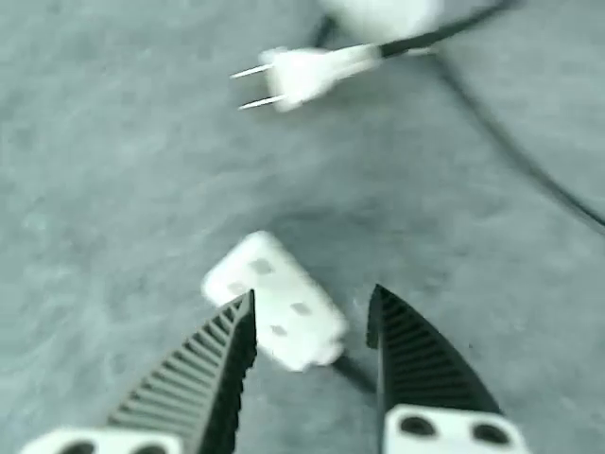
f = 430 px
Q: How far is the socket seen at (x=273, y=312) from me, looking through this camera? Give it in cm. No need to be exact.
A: ~16 cm.
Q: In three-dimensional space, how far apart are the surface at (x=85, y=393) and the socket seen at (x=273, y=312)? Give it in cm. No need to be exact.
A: ~8 cm.
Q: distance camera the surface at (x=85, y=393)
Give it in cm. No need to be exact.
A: ~17 cm.
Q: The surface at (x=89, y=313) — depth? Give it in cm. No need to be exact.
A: ~17 cm.
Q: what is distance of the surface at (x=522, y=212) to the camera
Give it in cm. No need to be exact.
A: ~19 cm.
